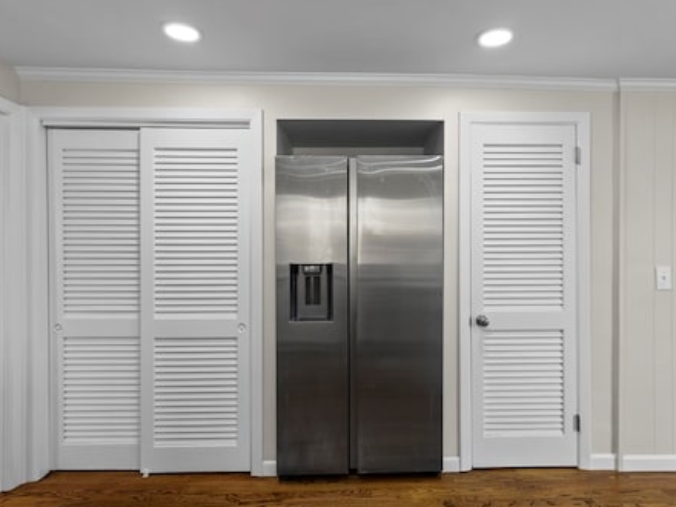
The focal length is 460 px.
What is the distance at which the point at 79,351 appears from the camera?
278 centimetres

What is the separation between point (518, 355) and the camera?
2.67 metres

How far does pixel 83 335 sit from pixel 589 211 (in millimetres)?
3076

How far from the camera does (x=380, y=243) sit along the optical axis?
2582 millimetres

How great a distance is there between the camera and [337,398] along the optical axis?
258 cm

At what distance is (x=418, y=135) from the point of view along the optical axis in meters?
3.07

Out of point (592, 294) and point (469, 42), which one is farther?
point (592, 294)

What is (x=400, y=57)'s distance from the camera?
94.1 inches

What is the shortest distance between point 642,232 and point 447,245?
1.18 m

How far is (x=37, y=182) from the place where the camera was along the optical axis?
107 inches

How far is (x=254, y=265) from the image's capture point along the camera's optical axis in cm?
269

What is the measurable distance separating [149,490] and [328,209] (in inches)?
71.3

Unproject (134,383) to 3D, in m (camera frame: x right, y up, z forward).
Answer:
(-1.19, -0.77, 2.77)

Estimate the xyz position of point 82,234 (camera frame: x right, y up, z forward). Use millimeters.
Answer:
(-1491, 112, 2769)

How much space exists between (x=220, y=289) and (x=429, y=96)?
1672mm

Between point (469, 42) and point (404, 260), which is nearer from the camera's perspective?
point (469, 42)

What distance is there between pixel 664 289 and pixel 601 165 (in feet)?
2.74

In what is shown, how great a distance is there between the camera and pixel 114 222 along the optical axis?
109 inches

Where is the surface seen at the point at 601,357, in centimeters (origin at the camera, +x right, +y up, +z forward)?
(159, -62, 266)

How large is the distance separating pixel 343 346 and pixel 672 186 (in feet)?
7.13

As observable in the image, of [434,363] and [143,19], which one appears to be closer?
[143,19]
